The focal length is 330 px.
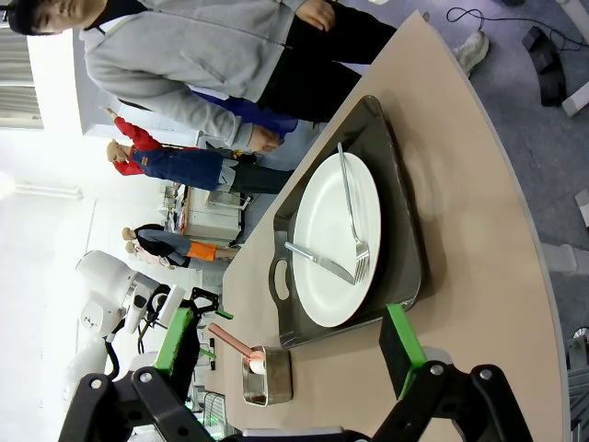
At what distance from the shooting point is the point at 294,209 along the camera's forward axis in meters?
0.670

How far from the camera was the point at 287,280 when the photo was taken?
2.220 feet

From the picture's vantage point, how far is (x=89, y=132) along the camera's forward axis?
3.669 m

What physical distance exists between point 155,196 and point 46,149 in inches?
71.05

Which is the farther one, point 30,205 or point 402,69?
point 30,205

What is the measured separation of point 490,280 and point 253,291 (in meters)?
0.734

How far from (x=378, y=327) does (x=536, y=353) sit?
215mm

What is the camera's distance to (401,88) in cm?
40.2

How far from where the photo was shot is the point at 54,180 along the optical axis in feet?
12.769

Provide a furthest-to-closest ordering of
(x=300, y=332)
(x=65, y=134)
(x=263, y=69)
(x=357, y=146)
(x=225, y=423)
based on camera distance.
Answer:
1. (x=65, y=134)
2. (x=225, y=423)
3. (x=263, y=69)
4. (x=300, y=332)
5. (x=357, y=146)

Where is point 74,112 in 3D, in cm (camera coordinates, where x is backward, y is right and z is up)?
(-323.1, -266.1, 136.9)

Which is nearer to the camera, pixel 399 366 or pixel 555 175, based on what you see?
pixel 399 366

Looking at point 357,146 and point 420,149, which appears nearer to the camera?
point 420,149

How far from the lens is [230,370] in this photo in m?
1.075

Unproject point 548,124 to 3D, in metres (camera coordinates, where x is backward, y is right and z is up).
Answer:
(-0.873, 0.870, 0.350)

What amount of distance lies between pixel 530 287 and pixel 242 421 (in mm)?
931

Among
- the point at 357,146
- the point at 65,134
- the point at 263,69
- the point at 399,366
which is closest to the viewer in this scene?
the point at 399,366

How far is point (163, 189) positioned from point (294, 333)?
4563 millimetres

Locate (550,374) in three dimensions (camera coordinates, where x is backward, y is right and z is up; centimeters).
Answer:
(-18.2, 19.4, -11.2)

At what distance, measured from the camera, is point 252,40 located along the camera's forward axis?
75.0 cm

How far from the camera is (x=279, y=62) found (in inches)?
32.31

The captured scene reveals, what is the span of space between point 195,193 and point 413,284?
4.690 meters

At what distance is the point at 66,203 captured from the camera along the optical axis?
4010 mm
